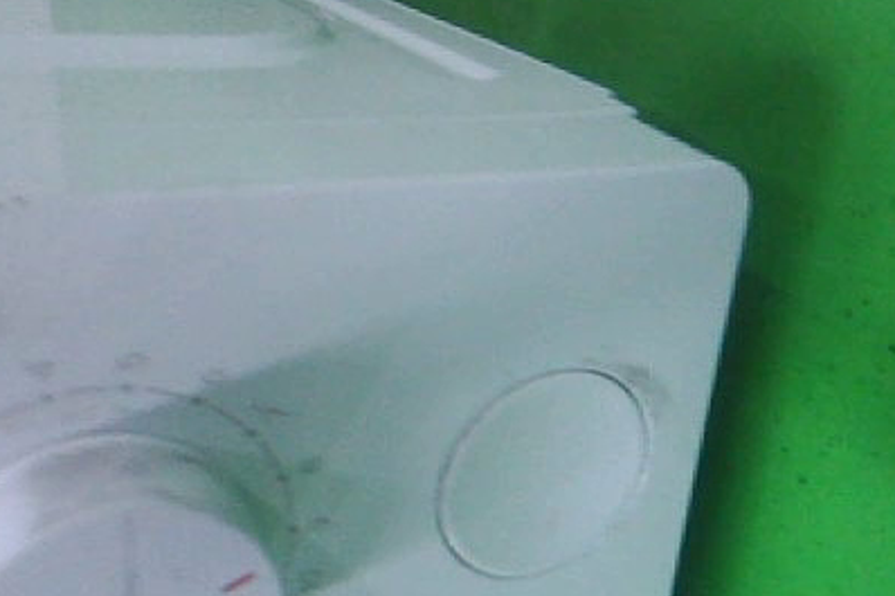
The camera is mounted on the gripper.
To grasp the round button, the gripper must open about 0.04 m.
